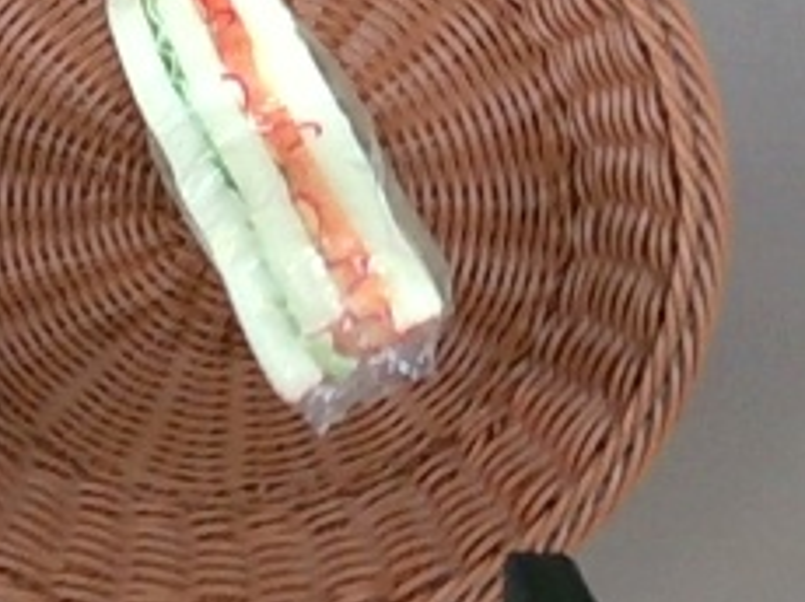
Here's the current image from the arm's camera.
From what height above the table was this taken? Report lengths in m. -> 0.450 meters
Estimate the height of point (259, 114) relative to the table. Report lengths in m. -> 0.091 meters
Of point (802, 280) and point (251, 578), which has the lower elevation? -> Point (802, 280)
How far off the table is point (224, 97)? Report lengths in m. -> 0.083 meters
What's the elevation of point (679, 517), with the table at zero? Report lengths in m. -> 0.000 meters
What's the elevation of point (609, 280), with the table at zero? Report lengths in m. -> 0.032 meters
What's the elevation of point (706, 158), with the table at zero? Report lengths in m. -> 0.059 meters
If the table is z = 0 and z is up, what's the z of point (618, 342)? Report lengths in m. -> 0.042 meters
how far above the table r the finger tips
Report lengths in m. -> 0.299 meters
